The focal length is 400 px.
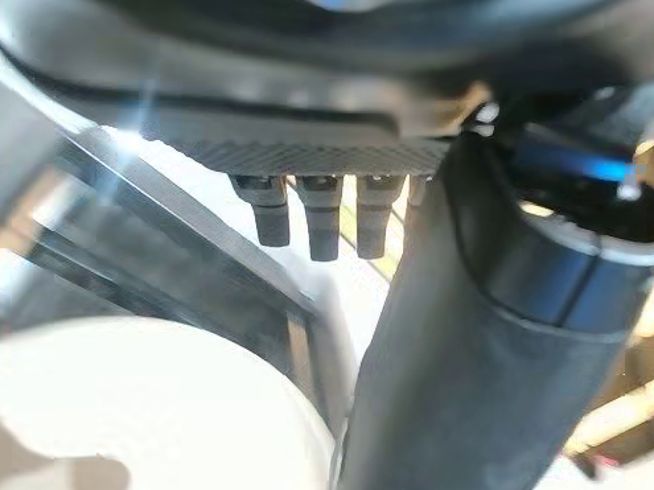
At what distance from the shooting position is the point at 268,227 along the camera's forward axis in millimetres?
149

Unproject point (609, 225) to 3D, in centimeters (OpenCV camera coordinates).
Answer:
(3.8, -0.3, 5.2)

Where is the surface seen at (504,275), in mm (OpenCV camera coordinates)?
(22, 4, 48)

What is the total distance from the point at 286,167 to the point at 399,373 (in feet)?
0.155

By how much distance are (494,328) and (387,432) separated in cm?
3.1

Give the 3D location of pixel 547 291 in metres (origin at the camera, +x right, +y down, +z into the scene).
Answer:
(0.026, 0.006, 0.045)

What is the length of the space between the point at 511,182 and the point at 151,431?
0.201m

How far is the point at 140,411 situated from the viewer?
0.197 meters

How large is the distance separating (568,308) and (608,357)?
12mm

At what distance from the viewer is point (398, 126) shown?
0.062 meters

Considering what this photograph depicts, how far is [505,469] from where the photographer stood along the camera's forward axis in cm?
5.9

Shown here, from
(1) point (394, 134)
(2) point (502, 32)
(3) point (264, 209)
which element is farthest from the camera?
(3) point (264, 209)

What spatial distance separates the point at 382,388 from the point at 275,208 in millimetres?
86

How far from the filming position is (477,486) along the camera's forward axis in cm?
6.2

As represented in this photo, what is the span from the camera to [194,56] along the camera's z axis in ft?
0.169

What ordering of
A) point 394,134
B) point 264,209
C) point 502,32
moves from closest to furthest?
point 502,32 → point 394,134 → point 264,209

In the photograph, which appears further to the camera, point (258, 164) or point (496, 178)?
point (258, 164)

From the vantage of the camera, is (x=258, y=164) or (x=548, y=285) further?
(x=258, y=164)

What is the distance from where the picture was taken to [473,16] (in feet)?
0.142

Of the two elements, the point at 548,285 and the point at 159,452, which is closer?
the point at 548,285

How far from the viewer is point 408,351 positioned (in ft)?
0.200

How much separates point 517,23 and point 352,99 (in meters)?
0.021

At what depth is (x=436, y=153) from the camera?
0.239 ft
